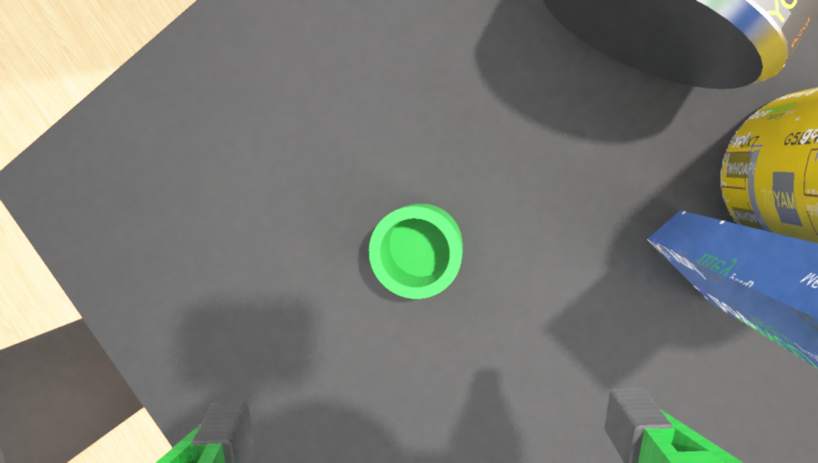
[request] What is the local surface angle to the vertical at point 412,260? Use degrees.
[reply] 90 degrees
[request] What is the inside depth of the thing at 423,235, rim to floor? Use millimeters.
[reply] 19 mm
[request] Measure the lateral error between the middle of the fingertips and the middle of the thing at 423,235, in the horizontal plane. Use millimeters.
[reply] 36 mm
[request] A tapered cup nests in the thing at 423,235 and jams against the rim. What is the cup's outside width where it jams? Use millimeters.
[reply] 30 mm
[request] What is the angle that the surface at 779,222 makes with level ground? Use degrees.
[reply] 90 degrees
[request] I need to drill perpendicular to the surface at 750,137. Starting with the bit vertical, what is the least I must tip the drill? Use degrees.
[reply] 90 degrees
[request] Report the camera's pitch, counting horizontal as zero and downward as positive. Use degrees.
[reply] 78 degrees
